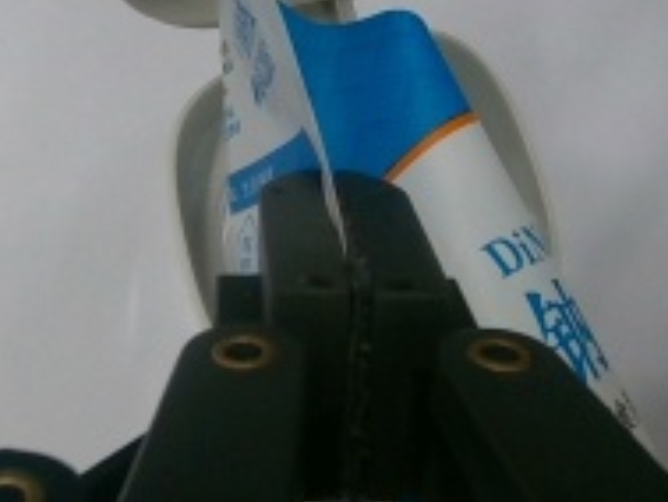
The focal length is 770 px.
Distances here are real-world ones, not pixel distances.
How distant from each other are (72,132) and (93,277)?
0.052 m

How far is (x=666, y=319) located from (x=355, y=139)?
0.166 meters

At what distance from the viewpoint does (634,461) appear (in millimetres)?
65

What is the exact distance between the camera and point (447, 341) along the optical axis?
0.271ft

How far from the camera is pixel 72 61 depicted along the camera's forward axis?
10.54 inches

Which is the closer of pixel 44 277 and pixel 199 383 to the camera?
pixel 199 383

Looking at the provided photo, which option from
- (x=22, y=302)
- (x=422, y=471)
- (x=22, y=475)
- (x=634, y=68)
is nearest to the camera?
(x=22, y=475)

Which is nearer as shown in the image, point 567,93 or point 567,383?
point 567,383

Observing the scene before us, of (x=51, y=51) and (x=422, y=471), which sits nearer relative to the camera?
(x=422, y=471)

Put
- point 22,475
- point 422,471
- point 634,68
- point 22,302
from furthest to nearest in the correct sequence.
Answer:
1. point 634,68
2. point 22,302
3. point 422,471
4. point 22,475

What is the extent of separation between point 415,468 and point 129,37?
225mm

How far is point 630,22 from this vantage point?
0.283 meters

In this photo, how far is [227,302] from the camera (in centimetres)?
9.5

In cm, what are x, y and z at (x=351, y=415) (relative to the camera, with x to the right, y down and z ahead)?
(0.2, 1.9, 8.9)

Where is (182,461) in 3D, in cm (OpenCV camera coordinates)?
(-1.3, 1.8, 6.3)

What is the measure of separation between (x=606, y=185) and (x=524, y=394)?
0.211m

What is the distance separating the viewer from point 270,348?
0.079 metres

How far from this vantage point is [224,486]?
61 mm

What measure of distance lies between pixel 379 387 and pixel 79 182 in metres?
0.198

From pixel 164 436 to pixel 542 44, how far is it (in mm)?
248

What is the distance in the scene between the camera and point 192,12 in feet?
0.508

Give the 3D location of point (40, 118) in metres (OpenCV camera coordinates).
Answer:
(-0.103, -0.047, 0.263)

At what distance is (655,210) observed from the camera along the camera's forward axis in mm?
267
